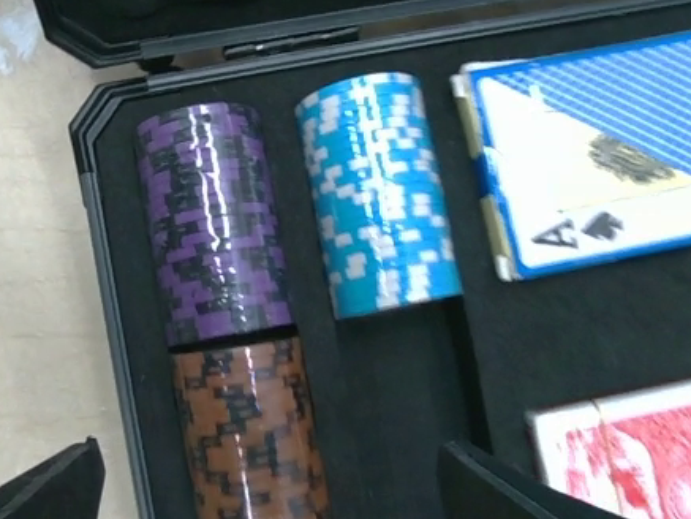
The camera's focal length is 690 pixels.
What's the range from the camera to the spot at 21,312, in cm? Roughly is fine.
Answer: ~25 cm
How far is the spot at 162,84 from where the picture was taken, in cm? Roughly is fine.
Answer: ~21 cm
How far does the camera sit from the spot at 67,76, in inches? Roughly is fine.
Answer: ~10 in
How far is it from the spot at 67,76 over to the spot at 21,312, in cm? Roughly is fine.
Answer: ~9 cm
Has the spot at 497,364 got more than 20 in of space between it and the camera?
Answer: no
